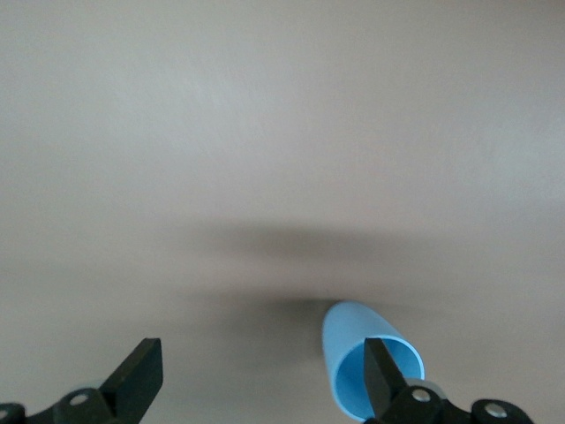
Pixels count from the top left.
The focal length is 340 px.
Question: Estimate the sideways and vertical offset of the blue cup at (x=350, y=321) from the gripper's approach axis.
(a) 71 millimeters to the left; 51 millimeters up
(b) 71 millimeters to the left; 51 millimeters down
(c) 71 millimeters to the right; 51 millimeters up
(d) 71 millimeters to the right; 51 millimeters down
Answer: (d) 71 millimeters to the right; 51 millimeters down

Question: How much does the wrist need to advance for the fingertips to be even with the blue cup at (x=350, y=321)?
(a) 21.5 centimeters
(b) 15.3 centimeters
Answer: (b) 15.3 centimeters

